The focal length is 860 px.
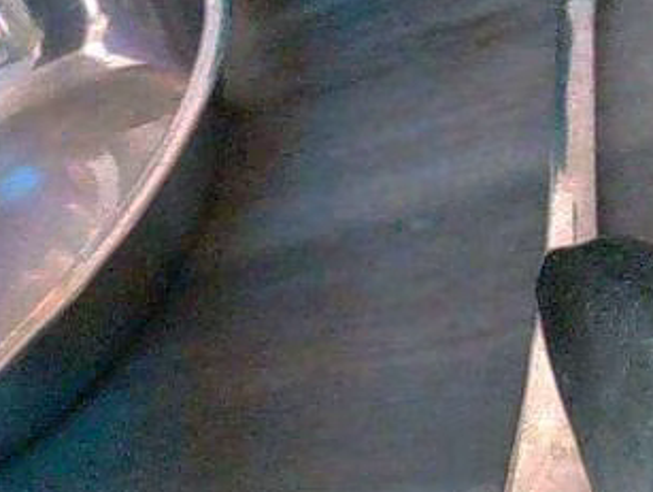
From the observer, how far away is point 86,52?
19.8 centimetres

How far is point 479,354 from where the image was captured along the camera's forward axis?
0.108 meters

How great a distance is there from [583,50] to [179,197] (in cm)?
6.4

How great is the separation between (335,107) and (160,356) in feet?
0.177

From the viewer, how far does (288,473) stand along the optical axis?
11.2 cm

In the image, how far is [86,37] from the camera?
0.198m

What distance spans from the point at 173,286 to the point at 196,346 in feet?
0.049

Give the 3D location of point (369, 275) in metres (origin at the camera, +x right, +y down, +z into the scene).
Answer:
(0.006, 0.004, 0.126)

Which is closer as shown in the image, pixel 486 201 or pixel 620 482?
pixel 620 482

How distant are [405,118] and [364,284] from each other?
3.3cm

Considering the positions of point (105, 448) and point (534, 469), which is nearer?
point (534, 469)

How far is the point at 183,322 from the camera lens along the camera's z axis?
0.138m

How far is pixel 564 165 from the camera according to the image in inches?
4.71

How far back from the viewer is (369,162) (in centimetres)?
14.0

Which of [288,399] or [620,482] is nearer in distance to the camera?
[620,482]

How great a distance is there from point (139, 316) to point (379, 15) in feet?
0.239

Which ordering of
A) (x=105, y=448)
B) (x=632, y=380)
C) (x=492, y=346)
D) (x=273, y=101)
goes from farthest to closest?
(x=273, y=101)
(x=105, y=448)
(x=492, y=346)
(x=632, y=380)

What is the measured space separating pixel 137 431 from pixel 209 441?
1.5cm

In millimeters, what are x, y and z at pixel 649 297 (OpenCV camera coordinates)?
(29, 4, 80)

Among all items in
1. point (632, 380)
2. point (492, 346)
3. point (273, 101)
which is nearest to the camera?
point (632, 380)

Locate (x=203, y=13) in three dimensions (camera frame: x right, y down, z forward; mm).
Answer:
(-24, -44, 161)

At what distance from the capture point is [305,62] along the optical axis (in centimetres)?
16.6

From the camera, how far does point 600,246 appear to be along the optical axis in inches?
3.75
